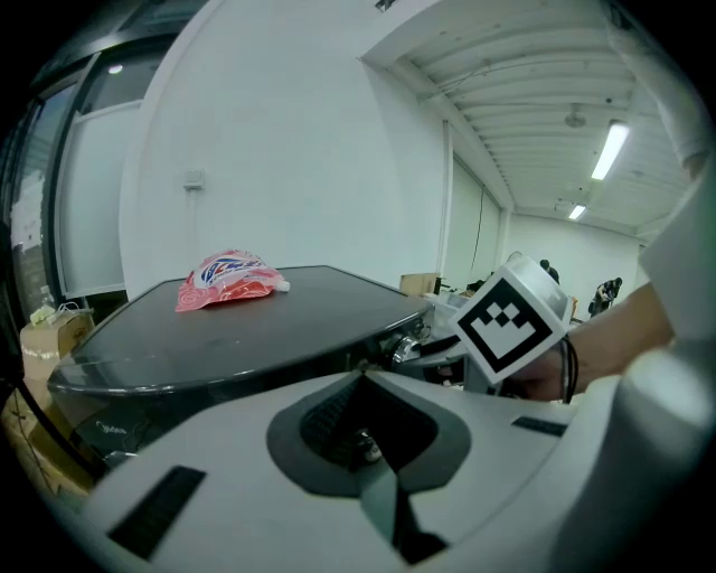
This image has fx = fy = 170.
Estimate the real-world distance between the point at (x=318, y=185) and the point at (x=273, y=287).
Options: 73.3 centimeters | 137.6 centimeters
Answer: 73.3 centimeters
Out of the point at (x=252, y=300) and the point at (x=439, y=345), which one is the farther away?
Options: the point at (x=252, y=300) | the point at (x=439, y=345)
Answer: the point at (x=252, y=300)
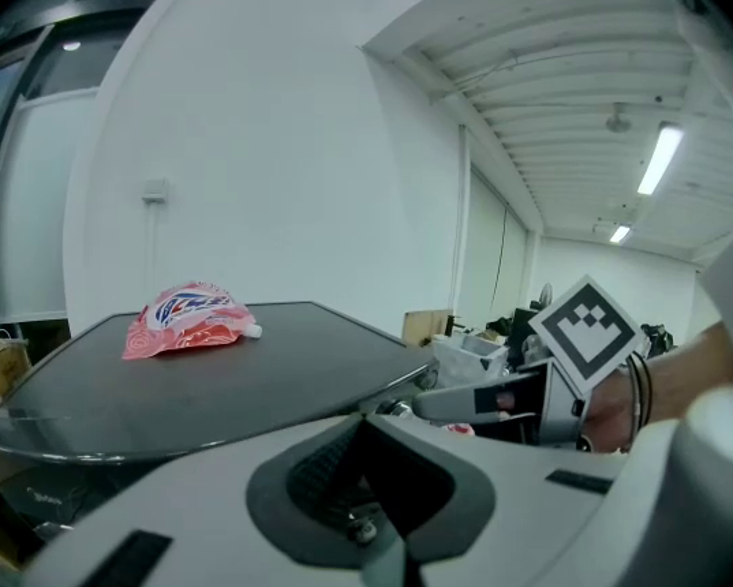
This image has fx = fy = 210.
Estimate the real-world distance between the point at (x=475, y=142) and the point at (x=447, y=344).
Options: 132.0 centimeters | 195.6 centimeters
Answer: 195.6 centimeters
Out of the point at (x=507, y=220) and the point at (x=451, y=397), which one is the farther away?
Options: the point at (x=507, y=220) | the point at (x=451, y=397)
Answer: the point at (x=507, y=220)
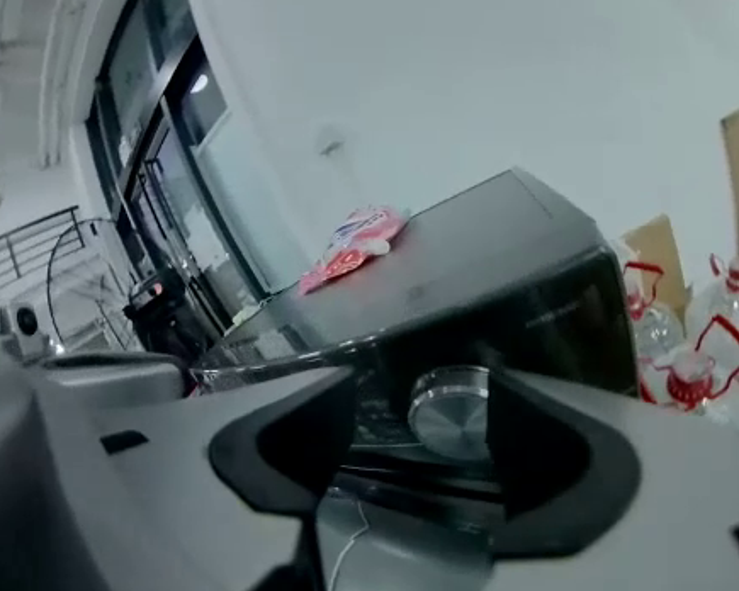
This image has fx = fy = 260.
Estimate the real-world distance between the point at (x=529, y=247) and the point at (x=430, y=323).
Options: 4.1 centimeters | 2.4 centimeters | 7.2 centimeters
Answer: 7.2 centimeters
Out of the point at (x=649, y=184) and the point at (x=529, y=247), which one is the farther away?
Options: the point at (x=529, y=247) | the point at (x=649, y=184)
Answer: the point at (x=649, y=184)
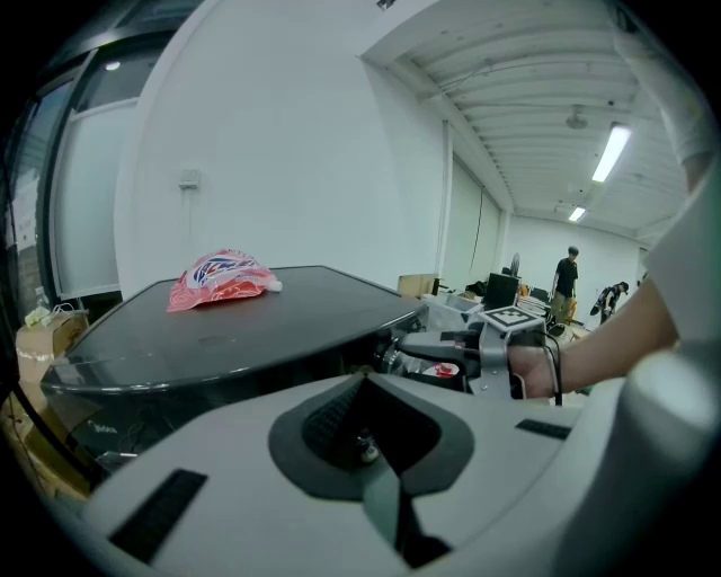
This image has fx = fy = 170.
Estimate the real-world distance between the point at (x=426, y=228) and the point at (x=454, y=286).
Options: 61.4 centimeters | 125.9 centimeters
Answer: 125.9 centimeters
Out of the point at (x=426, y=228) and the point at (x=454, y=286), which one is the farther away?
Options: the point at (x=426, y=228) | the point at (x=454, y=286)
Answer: the point at (x=454, y=286)
